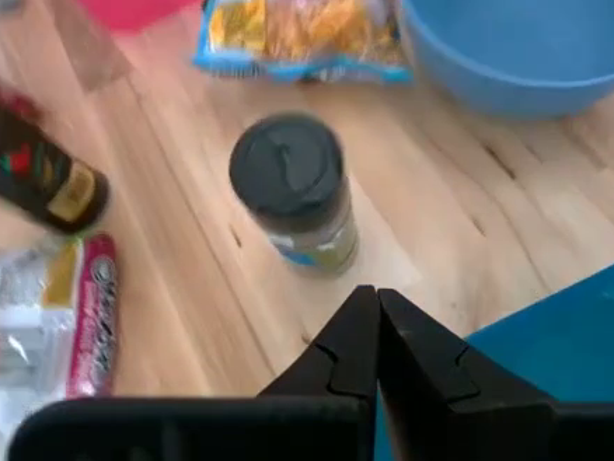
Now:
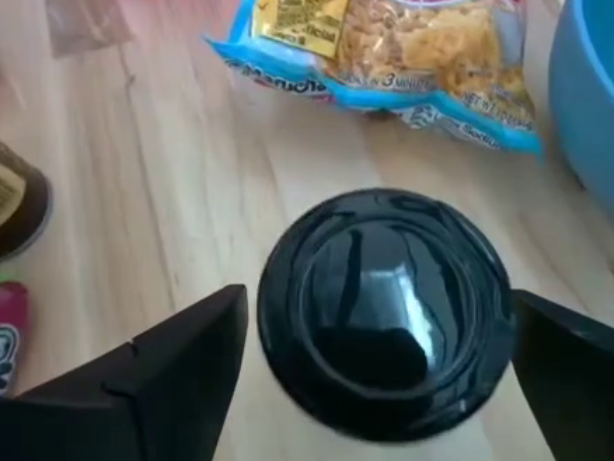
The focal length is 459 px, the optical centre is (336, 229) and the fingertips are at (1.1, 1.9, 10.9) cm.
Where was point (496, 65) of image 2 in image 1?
[369, 28]
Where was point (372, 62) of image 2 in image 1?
[291, 46]
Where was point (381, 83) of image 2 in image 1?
[300, 57]
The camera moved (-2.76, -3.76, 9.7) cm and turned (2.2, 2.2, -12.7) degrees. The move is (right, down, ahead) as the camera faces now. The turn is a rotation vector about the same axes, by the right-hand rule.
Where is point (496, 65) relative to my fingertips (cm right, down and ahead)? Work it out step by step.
In image 1: (369, 28)
Lens distortion: small
Without the rotation = (369, 28) rotated by (-2.2, -2.2, 12.7) degrees = (392, 59)
Disparity in x = 392 - 496 = -104 px
Pixels from centre = 392 - 336 = 56 px
Depth = (focal length × move right - pixels from centre × move ahead) / disparity = (459 × (-2.76) - 56 × 9.7) / (-104) = (-1266.84 - 543.2) / (-104) = -1810.04 / (-104) = 17.4 cm
Right of the camera = (x - centre x) × depth / focal length = (496 - 336) × 17.4 / 459 = 6.1 cm
Down from the camera = (y - centre y) × depth / focal length = (65 - 229) × 17.4 / 459 = -6.2 cm
From the fingertips = (right, down, depth) - fingertips = (6.1, -6.2, 17.4) - (1.1, 1.9, 10.9) = (5.0, -8.1, 6.5) cm
Between the fingers? no
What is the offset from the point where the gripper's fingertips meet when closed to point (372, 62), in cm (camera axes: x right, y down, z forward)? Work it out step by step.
In image 1: (291, 46)
Lens distortion: small
Without the rotation = (291, 46) rotated by (-2.2, -2.2, 12.7) degrees = (313, 58)
Disparity in x = 313 - 372 = -59 px
Pixels from centre = 313 - 336 = -23 px
Depth = (focal length × move right - pixels from centre × move ahead) / disparity = (459 × (-2.76) - (-23) × 9.7) / (-59) = (-1266.84 - (-223.1)) / (-59) = -1043.74 / (-59) = 17.7 cm
Right of the camera = (x - centre x) × depth / focal length = (372 - 336) × 17.7 / 459 = 1.4 cm
Down from the camera = (y - centre y) × depth / focal length = (62 - 229) × 17.7 / 459 = -6.4 cm
From the fingertips = (right, down, depth) - fingertips = (1.4, -6.4, 17.7) - (1.1, 1.9, 10.9) = (0.3, -8.3, 6.8) cm
Between the fingers? no
